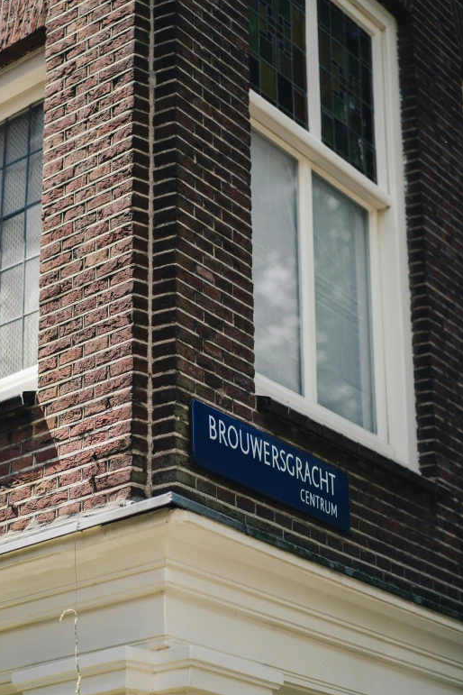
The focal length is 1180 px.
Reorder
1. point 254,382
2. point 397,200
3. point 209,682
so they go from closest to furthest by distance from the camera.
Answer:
point 209,682 < point 254,382 < point 397,200

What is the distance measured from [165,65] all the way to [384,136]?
8.60 ft

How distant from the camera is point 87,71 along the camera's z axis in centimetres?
675

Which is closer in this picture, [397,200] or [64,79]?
[64,79]

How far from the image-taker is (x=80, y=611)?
5779 mm

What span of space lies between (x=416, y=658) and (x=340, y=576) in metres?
1.20

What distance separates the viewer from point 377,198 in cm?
842

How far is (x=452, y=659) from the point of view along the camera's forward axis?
751 cm

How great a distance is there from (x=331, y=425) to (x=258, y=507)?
47.7 inches

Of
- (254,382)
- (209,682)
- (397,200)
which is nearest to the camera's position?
(209,682)

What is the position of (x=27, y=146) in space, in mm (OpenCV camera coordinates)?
(-1287, -1267, 7423)

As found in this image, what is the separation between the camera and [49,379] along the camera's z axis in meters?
6.28

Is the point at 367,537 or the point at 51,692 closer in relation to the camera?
the point at 51,692

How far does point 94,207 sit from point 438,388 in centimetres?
293

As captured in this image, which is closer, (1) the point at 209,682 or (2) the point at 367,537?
(1) the point at 209,682

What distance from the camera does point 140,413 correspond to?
5851 millimetres

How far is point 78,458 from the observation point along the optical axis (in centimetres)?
597

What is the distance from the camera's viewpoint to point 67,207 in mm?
6571

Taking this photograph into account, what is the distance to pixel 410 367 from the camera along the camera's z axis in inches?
319

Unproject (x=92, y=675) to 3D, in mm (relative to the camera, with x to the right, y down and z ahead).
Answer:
(-648, 1528, 5482)

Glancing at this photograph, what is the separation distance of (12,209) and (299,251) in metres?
1.85

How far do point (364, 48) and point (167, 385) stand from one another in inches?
160

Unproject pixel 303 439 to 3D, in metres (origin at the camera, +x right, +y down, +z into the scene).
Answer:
(0.41, 0.53, 6.73)
